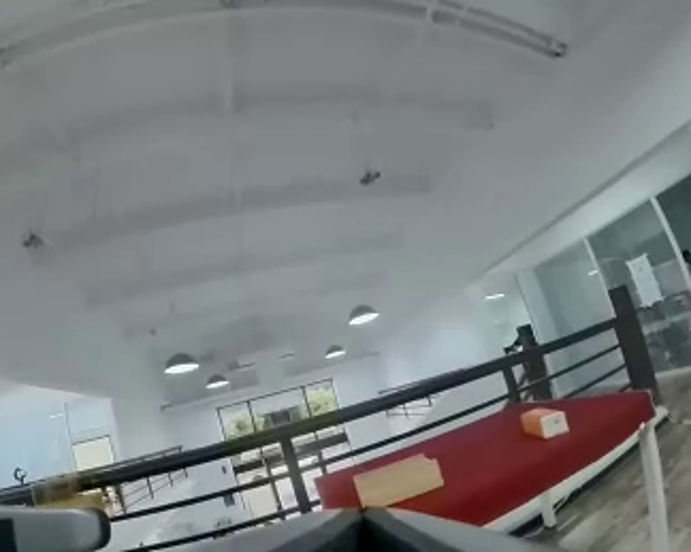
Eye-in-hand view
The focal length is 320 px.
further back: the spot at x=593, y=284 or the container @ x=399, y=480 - the spot at x=593, y=284
